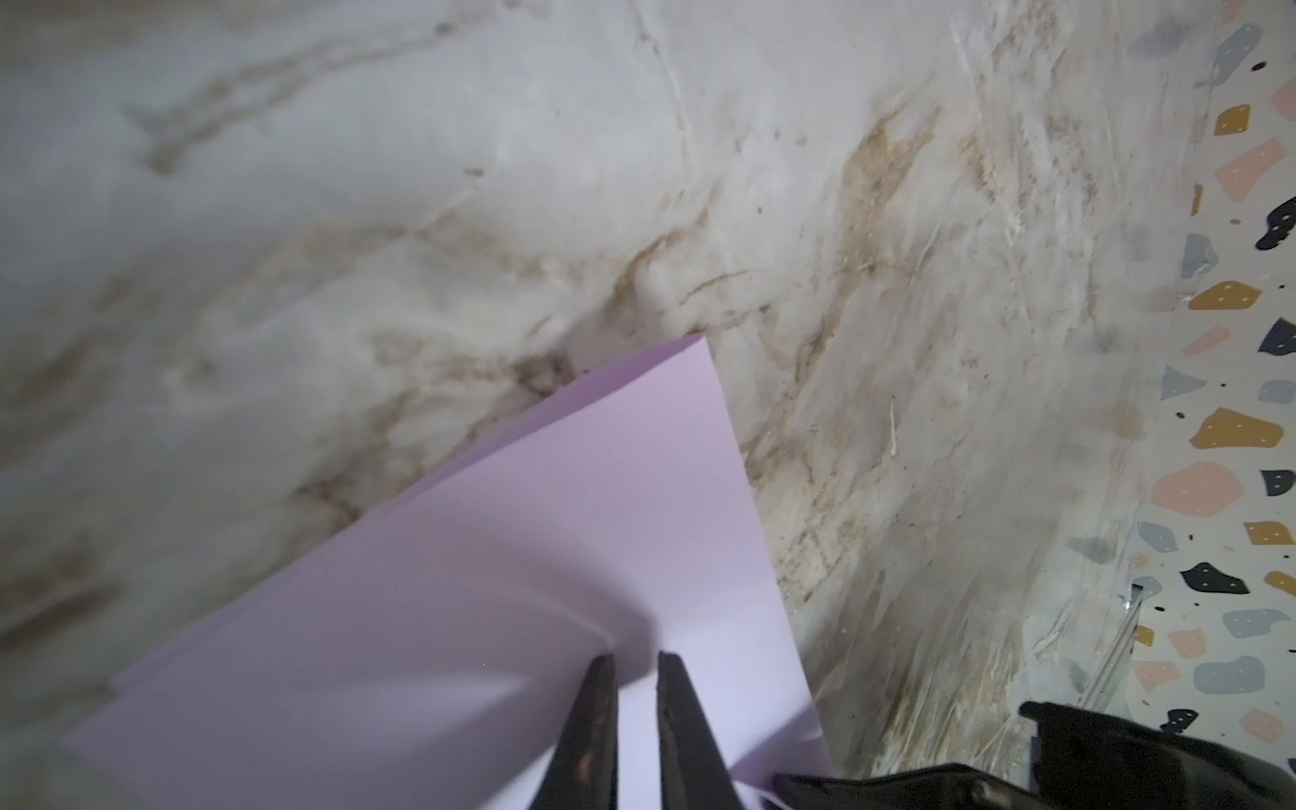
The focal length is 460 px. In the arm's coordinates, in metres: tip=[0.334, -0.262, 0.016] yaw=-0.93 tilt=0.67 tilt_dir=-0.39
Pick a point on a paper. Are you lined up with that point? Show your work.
Paper: pixel (455, 617)
Where the gripper would land if it went straight down: (624, 679)
Offset right in the image: about -0.033 m
Offset up in the image: about 0.023 m
Image right, in the arm's axes = (cos(yaw), sin(yaw)) = (cos(-0.93), sin(-0.93)) = (0.598, -0.802)
Image up, in the arm's axes = (-sin(yaw), cos(yaw)) = (0.802, 0.598)
Move = offset right * image right + offset up * image up = -0.033 * (0.598, -0.802) + 0.023 * (0.802, 0.598) = (-0.001, 0.040) m
New position = tip + move = (0.334, -0.262) + (-0.001, 0.040) = (0.333, -0.222) m
Length of the move = sqrt((-0.001)^2 + 0.040^2) = 0.040 m
Lined up (within 0.02 m)? 0.040 >= 0.02, so no
